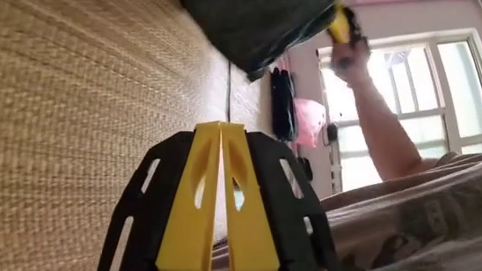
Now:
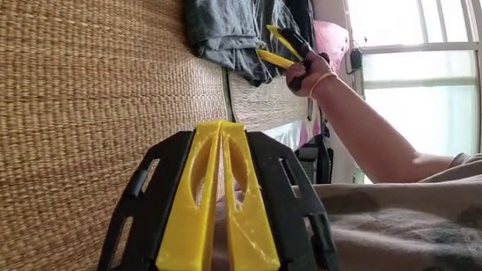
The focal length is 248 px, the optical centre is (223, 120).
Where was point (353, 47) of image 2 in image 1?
[329, 121]
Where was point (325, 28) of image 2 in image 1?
[305, 105]
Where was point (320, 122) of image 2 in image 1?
hidden
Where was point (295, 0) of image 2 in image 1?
[279, 81]
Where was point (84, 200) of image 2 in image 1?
hidden
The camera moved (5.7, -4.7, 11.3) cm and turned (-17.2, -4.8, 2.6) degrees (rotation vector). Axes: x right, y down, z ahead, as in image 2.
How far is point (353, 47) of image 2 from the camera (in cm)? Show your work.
Same point in image 1: (329, 121)
Lens distortion: too large to triangulate
Depth: about 161.5 cm
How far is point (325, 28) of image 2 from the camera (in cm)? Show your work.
Same point in image 1: (305, 105)
Lens distortion: too large to triangulate
Depth: about 125.7 cm
